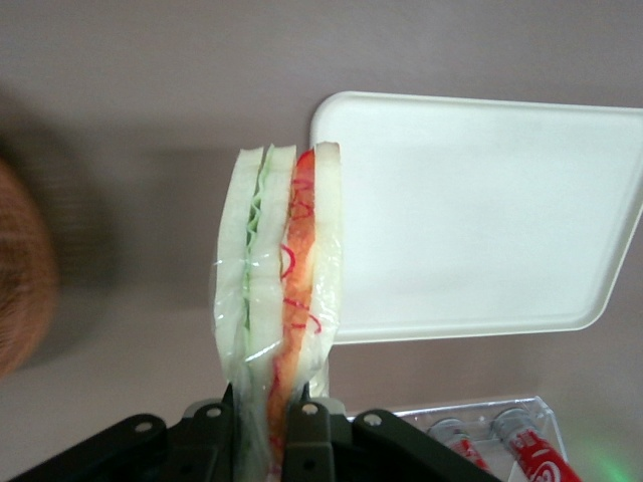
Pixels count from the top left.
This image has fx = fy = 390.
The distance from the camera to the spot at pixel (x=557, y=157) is 403 millimetres.
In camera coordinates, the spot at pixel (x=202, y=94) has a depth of 332 millimetres.
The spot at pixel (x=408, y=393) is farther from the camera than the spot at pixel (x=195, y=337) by 78 millimetres.
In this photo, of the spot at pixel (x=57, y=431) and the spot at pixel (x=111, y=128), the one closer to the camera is the spot at pixel (x=111, y=128).
